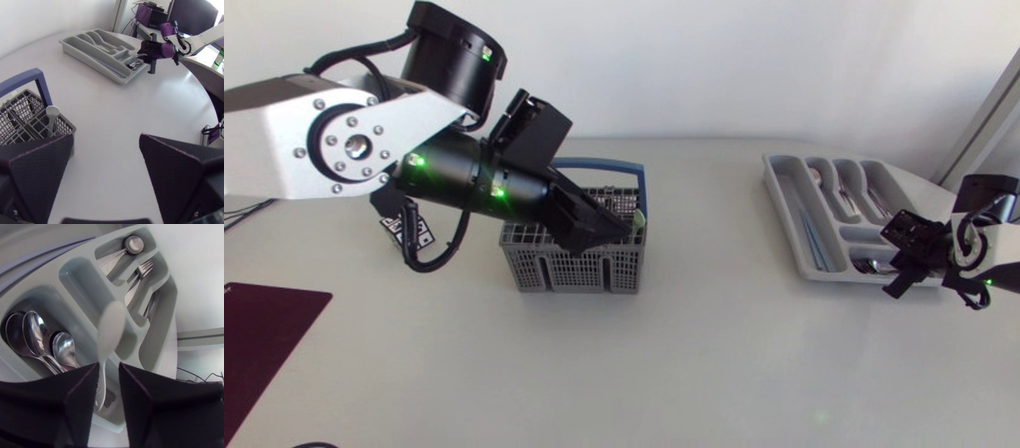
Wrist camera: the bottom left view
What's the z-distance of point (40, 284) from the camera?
94 millimetres
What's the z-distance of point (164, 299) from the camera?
320 millimetres
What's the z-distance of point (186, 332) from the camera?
484 millimetres
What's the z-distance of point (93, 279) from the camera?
138 millimetres
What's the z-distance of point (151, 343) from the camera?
240 millimetres
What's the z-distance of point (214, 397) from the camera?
37 millimetres
